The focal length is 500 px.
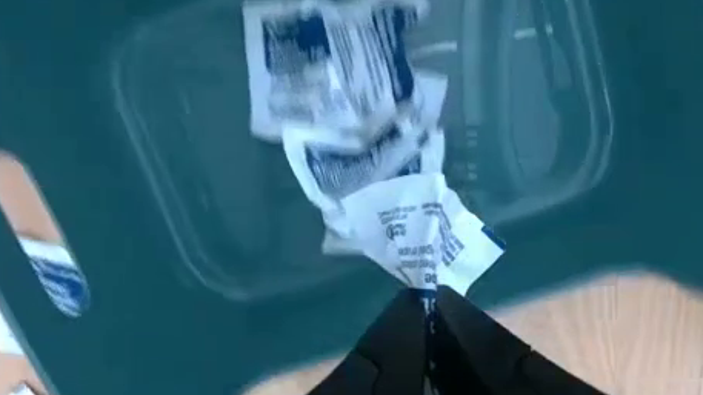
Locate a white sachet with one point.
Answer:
[420,237]

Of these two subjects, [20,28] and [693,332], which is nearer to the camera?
[20,28]

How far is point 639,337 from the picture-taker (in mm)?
203

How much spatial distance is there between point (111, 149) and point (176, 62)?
3.9cm

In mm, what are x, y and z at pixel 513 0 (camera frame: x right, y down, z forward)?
(57, -69, 176)

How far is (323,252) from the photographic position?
197 millimetres

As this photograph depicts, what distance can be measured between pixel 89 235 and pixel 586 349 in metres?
0.195

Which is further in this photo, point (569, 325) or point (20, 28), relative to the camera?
point (569, 325)

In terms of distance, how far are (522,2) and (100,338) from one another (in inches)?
6.91

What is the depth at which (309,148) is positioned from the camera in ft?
0.579

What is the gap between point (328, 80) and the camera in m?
0.175

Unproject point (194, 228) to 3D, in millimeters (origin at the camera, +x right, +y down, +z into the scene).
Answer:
(-61, 12, 196)

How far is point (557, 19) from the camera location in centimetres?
17.7

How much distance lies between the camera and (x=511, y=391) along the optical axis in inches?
2.36

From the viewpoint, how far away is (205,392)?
0.154 m

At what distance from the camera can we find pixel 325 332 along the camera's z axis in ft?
0.566

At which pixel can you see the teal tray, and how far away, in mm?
(62, 172), 154 mm

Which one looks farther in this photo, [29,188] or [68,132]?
[29,188]

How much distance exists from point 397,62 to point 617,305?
5.27 inches
